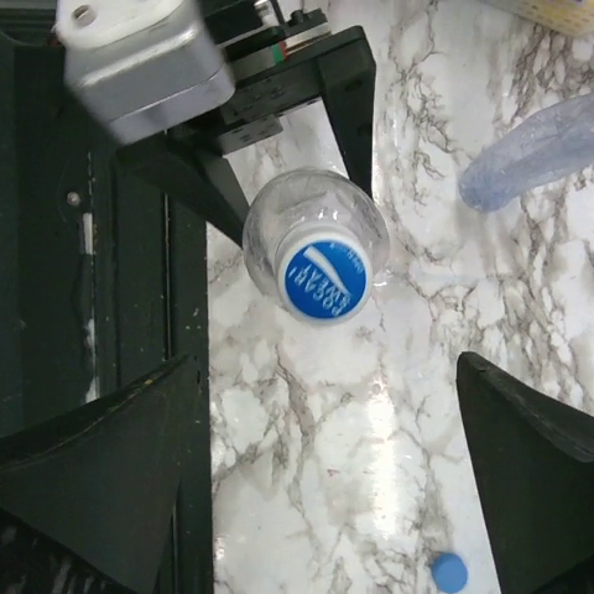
1. Suppose an object were set at the exact midpoint of the blue-topped cap at [322, 260] and the blue cap at [448, 569]. Would it show up left of the blue-topped cap at [322, 260] in the image?
No.
2. If the camera fired its flash, would the blue-topped cap at [322, 260] catch less of that light than the blue cap at [448, 569]?
No.
3. If the photo were rotated 180 degrees, would the blue cap at [448, 569] be to the left or right of the blue-topped cap at [322, 260]?
Left.
4. To crop the blue cap at [448, 569] out of the photo while keeping the blue-topped cap at [322, 260], which edge should you trim from: top or bottom?
Bottom.
